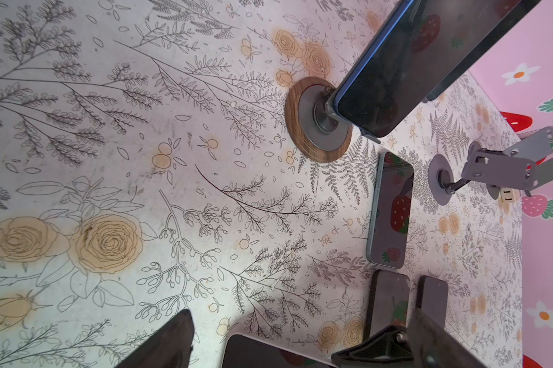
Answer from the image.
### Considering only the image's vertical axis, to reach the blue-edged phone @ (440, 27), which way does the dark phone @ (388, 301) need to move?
up

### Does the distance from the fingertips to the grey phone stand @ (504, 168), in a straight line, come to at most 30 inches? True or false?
true

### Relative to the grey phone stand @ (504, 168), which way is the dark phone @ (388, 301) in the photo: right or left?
left

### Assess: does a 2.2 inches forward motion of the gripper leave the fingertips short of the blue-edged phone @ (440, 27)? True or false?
true

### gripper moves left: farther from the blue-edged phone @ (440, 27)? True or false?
true

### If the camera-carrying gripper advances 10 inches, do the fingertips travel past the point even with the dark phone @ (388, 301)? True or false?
true

